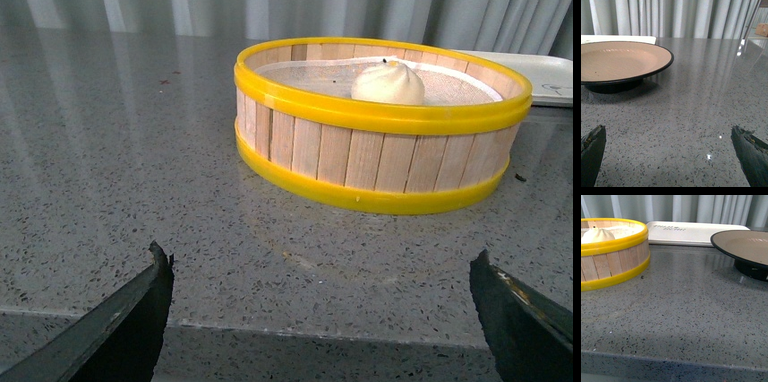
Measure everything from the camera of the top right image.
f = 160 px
Which direction and how far sideways to align the fingertips with the plate at column 609, row 60? Roughly is fine. -> Left 101 mm.
In the direction the gripper is pointing, how far off is the plate at column 609, row 60? Roughly is fine. -> 252 mm.
